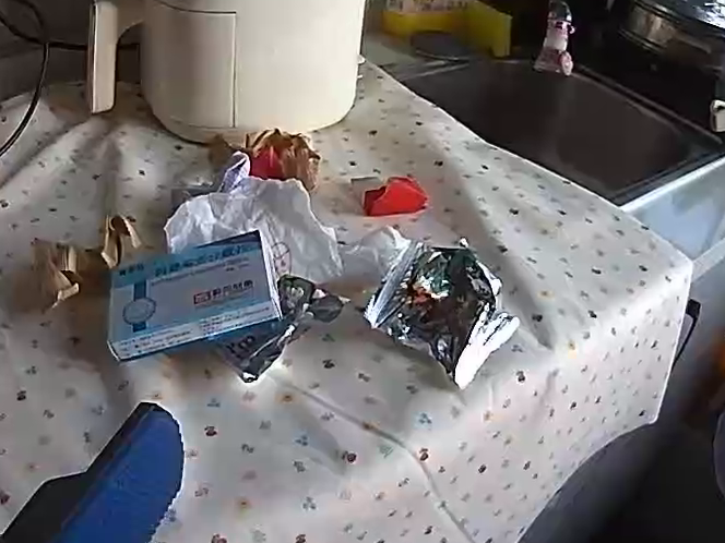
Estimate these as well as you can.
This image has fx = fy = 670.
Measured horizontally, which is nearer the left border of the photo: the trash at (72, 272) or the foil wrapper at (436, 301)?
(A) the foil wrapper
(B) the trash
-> (B)
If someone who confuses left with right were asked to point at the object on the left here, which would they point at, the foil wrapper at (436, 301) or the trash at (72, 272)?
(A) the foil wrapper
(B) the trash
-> (A)
